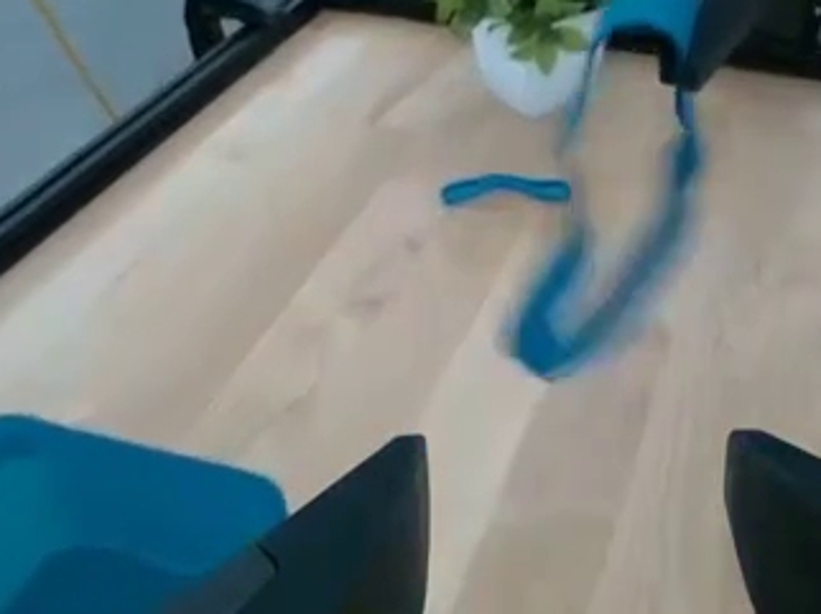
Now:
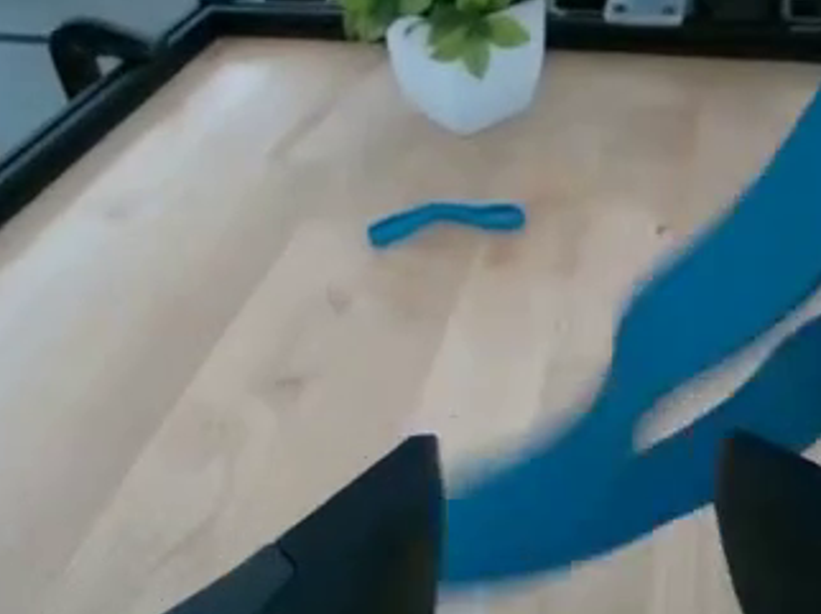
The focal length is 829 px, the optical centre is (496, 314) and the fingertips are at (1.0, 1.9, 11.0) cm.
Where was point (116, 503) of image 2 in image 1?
[235, 377]
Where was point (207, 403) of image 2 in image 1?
[307, 312]
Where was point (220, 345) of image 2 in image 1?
[318, 269]
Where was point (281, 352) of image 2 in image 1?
[366, 279]
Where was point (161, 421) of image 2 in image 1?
[272, 321]
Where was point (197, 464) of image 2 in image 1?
[298, 355]
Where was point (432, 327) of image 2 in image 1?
[487, 273]
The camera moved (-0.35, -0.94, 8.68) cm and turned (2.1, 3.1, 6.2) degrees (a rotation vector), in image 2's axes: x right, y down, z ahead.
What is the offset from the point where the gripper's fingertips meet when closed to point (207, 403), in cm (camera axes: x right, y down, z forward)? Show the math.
Same point in image 1: (307, 312)
Lens distortion: small
Without the rotation = (307, 312) rotated by (-2.1, -3.1, -6.2) degrees = (262, 366)
Parallax in x = 262 − 207 = 55 px
Pixels from centre = 262 − 496 = -234 px
Depth = (focal length × move right − pixels from centre × move ahead) ÷ parallax = (829 × (-0.35) − (-234) × 8.68) ÷ 55 = (-290.15 − (-2031.12)) ÷ 55 = 1740.97 ÷ 55 = 31.7 cm
Right of the camera = (x − centre x) × depth ÷ focal length = (207 − 496) × 31.7 ÷ 829 = -11.1 cm
Down from the camera = (y − centre y) × depth ÷ focal length = (403 − 314) × 31.7 ÷ 829 = 3.4 cm
Offset = (right, down, depth) − fingertips = (-11.1, 3.4, 31.7) − (1.0, 1.9, 11.0) = (-12.1, 1.5, 20.7) cm
Would the fingertips close on that exact spot? no
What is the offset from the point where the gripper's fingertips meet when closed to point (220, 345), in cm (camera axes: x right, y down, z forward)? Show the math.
Same point in image 1: (318, 269)
Lens distortion: small
Without the rotation = (318, 269) rotated by (-2.1, -3.1, -6.2) degrees = (269, 321)
Parallax in x = 269 − 220 = 49 px
Pixels from centre = 269 − 496 = -227 px
Depth = (focal length × move right − pixels from centre × move ahead) ÷ parallax = (829 × (-0.35) − (-227) × 8.68) ÷ 49 = (-290.15 − (-1970.36)) ÷ 49 = 1680.21 ÷ 49 = 34.3 cm
Right of the camera = (x − centre x) × depth ÷ focal length = (220 − 496) × 34.3 ÷ 829 = -11.4 cm
Down from the camera = (y − centre y) × depth ÷ focal length = (345 − 314) × 34.3 ÷ 829 = 1.3 cm
Offset = (right, down, depth) − fingertips = (-11.4, 1.3, 34.3) − (1.0, 1.9, 11.0) = (-12.4, -0.6, 23.3) cm
Would the fingertips close on that exact spot? no
